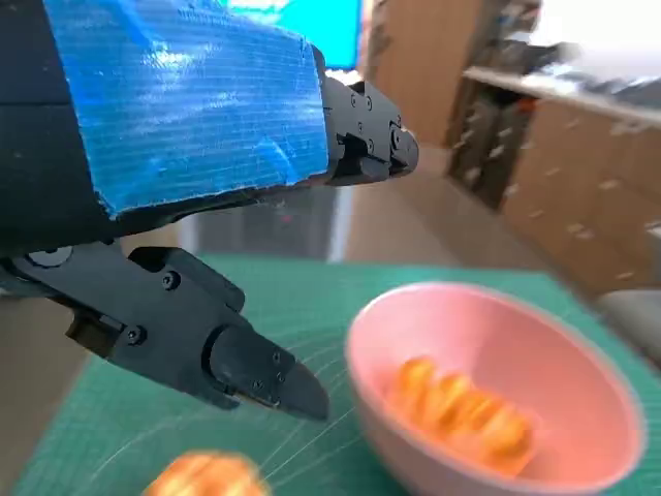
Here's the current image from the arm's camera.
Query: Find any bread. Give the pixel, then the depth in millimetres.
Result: <470, 408>, 297 mm
